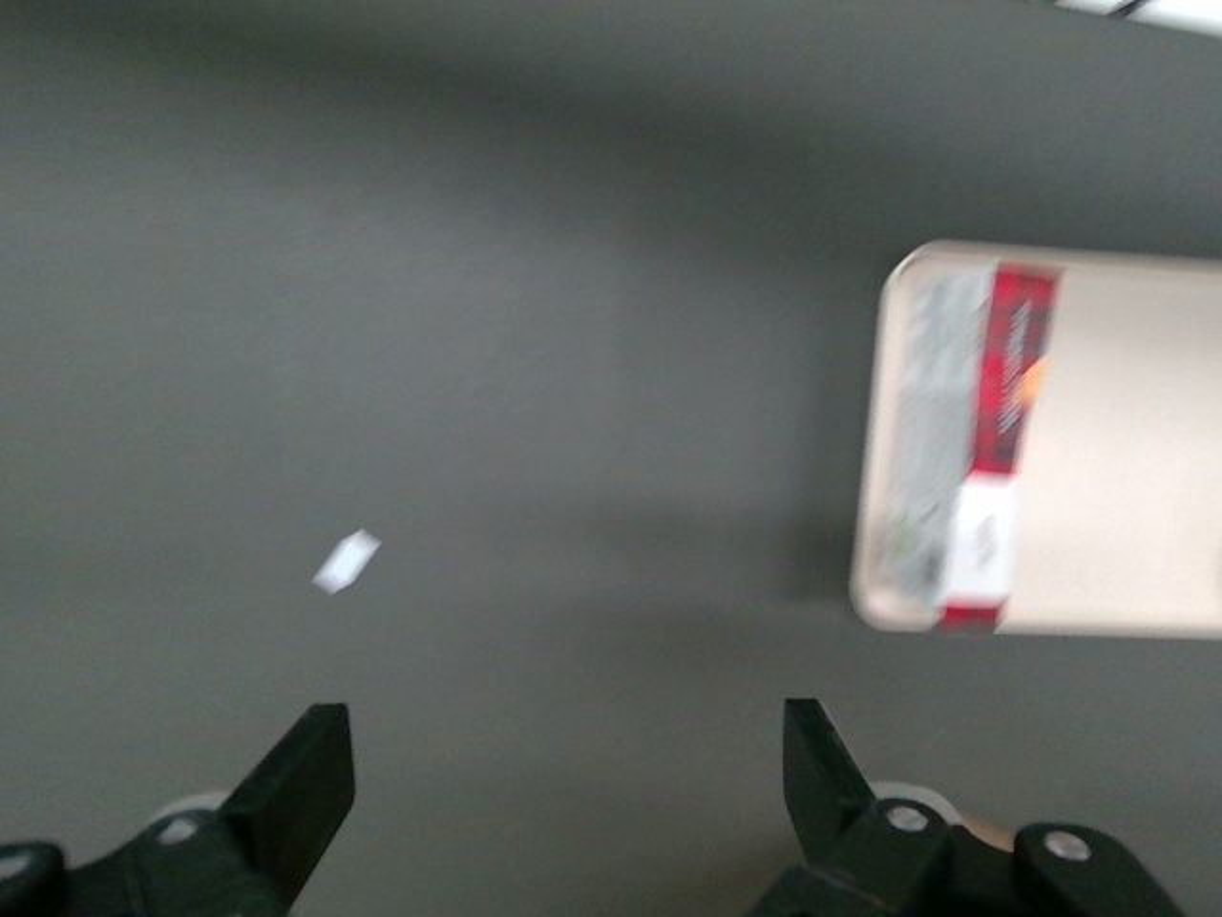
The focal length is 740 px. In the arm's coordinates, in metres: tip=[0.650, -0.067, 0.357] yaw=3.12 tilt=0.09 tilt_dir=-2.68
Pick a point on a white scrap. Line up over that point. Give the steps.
White scrap: pixel (346, 562)
Where the gripper would land: (557, 481)
Offset right in the picture ≈ -0.145 m
Offset up in the picture ≈ -0.052 m
Picture right, in the arm's axes = (cos(yaw), sin(yaw)) = (cos(3.12), sin(3.12)) = (-1.000, 0.022)
Picture up, in the arm's axes = (-sin(yaw), cos(yaw)) = (-0.022, -1.000)
Move = offset right × picture right + offset up × picture up = -0.145 × (-1.000, 0.022) + (-0.052) × (-0.022, -1.000) = (0.146, 0.049) m
New position = tip + move = (0.650, -0.067) + (0.146, 0.049) = (0.796, -0.018) m
Distance to move = √(0.146² + 0.049²) = 0.154 m
Lined up before moving (within 0.02 m)? 0.154 ≥ 0.02, so no
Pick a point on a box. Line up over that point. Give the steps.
Box: pixel (993, 440)
Where the gripper would land: (557, 481)
Offset right in the picture ≈ 0.273 m
Offset up in the picture ≈ 0.029 m
Picture right, in the arm's axes = (cos(yaw), sin(yaw)) = (cos(3.12), sin(3.12)) = (-1.000, 0.022)
Picture up, in the arm's axes = (-sin(yaw), cos(yaw)) = (-0.022, -1.000)
Move = offset right × picture right + offset up × picture up = 0.273 × (-1.000, 0.022) + 0.029 × (-0.022, -1.000) = (-0.274, -0.023) m
New position = tip + move = (0.650, -0.067) + (-0.274, -0.023) = (0.376, -0.090) m
Distance to move = √((-0.274)² + (-0.023)²) = 0.275 m
Lined up before moving (within 0.02 m)? 0.275 ≥ 0.02, so no
